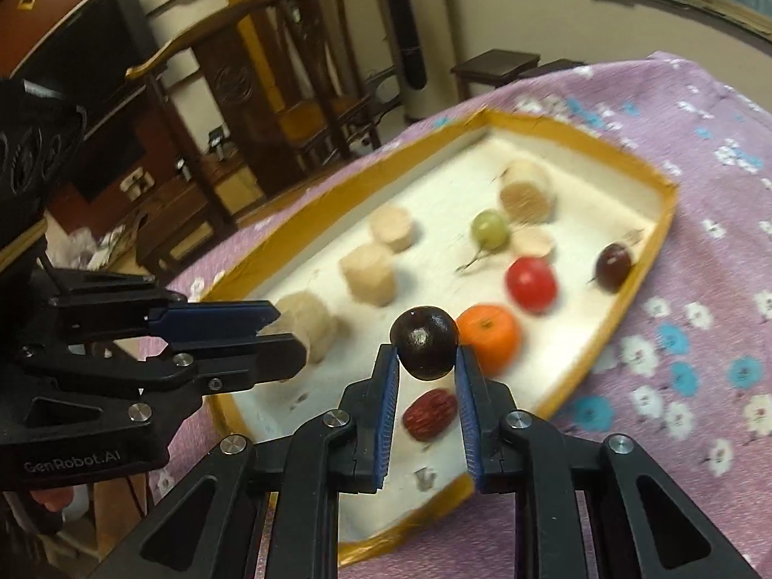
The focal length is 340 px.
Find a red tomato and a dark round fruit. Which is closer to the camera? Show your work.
Red tomato: pixel (530, 283), depth ≈ 17.4 cm
Dark round fruit: pixel (425, 350), depth ≈ 11.6 cm
Comparison: 11.6 < 17.4
Answer: dark round fruit
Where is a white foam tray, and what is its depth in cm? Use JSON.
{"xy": [579, 132], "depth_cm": 21.8}
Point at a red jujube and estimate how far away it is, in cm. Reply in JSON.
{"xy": [429, 416], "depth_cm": 14.6}
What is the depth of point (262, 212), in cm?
79.1
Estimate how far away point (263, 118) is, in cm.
68.1
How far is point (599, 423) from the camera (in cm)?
14.1
